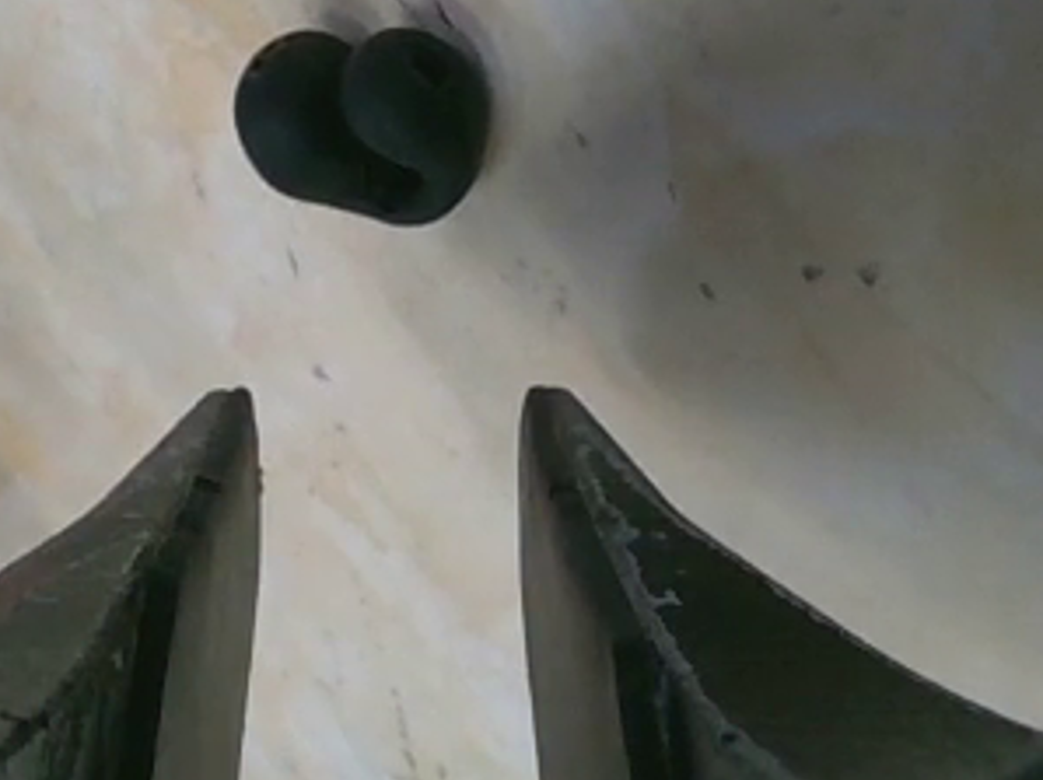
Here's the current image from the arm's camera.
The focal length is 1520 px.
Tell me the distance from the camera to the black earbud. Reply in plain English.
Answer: The range from the camera to the black earbud is 14.7 centimetres.
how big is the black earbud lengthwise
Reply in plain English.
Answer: Measured end to end, the black earbud is approximately 2.6 centimetres.
